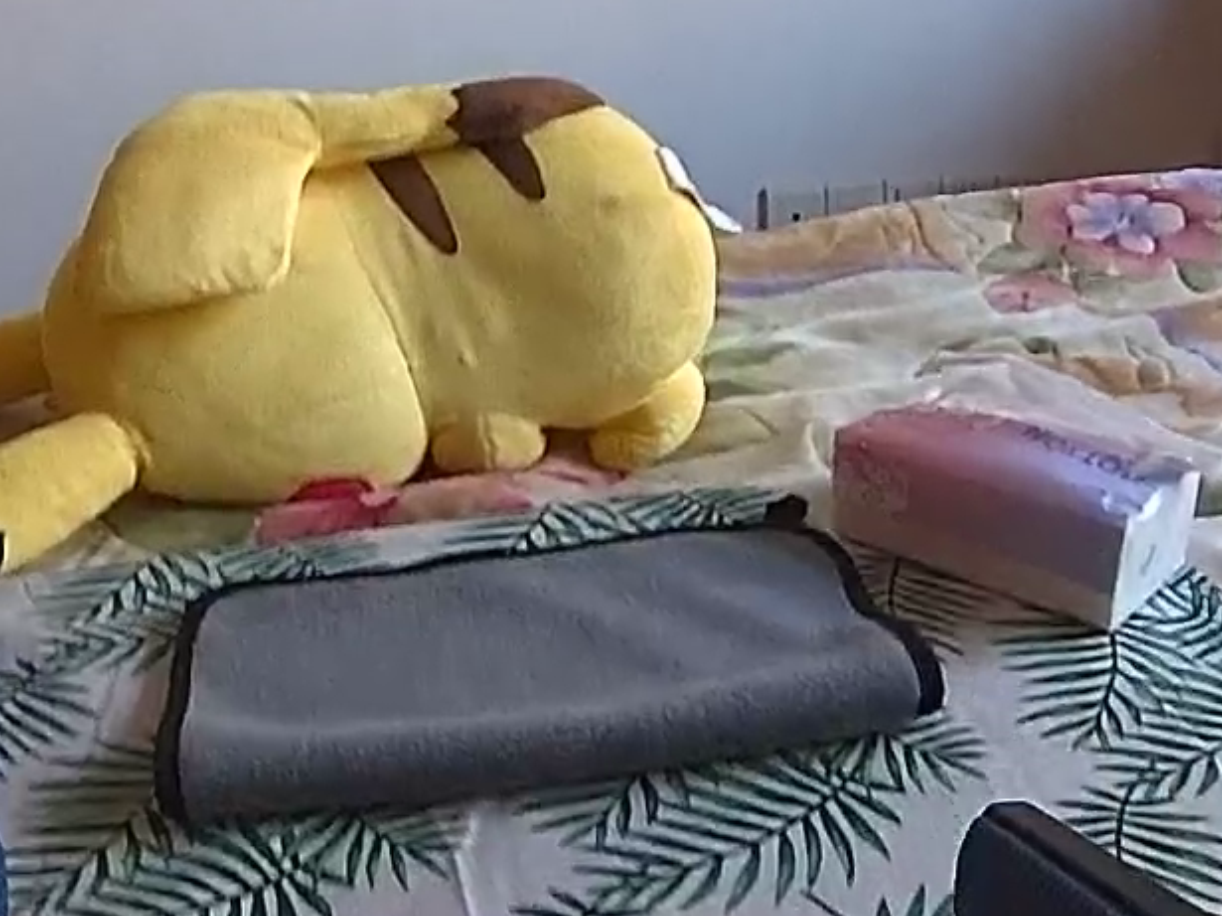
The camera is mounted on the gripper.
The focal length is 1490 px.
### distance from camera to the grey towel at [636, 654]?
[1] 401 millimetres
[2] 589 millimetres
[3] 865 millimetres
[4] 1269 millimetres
2

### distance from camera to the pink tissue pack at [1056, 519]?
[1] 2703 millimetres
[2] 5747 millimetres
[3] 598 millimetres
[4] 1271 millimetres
3

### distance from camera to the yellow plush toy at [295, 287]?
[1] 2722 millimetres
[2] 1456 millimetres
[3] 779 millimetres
3

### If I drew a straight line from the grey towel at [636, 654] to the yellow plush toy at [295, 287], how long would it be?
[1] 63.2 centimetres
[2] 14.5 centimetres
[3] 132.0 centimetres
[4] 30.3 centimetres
4

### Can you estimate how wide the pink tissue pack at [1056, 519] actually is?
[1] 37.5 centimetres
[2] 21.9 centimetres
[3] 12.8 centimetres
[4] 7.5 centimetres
4

